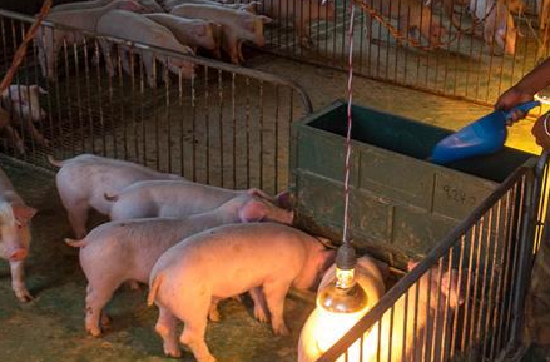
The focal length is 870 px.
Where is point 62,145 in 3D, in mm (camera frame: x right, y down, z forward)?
(-1440, -242, 6160)

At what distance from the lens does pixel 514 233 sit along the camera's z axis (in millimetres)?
3469

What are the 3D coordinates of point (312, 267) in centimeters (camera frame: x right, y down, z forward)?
(18, 40, 411)

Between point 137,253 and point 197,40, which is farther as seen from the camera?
point 197,40

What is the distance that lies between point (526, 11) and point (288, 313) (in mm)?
6227

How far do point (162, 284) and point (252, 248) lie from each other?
1.35 ft

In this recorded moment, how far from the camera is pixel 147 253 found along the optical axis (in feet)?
13.4

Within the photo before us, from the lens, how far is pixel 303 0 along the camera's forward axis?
316 inches

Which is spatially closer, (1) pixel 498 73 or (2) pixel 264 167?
(2) pixel 264 167

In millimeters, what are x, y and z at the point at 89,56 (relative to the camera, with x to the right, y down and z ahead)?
(-1616, -1094, 7892)

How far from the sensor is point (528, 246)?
352 cm

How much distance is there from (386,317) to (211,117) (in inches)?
139

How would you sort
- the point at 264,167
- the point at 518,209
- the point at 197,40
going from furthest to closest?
the point at 197,40, the point at 264,167, the point at 518,209

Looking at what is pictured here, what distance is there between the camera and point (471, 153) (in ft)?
12.2

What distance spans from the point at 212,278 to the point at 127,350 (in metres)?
0.63

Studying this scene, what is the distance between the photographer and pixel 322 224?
14.3 feet

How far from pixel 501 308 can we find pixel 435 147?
78cm

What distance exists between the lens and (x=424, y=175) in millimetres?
3833

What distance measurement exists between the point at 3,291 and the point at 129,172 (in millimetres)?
854

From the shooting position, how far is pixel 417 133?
4.26 metres

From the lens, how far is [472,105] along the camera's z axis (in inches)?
278

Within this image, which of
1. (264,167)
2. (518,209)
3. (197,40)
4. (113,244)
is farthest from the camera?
(197,40)

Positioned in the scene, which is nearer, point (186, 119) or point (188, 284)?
point (188, 284)
